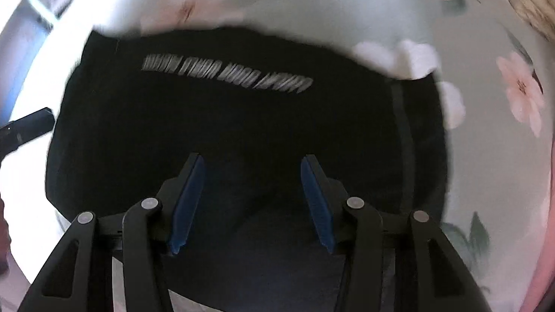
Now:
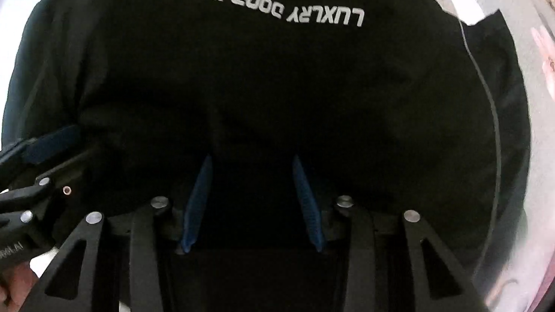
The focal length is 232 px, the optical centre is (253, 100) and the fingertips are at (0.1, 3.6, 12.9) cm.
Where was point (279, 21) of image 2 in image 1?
[245, 89]
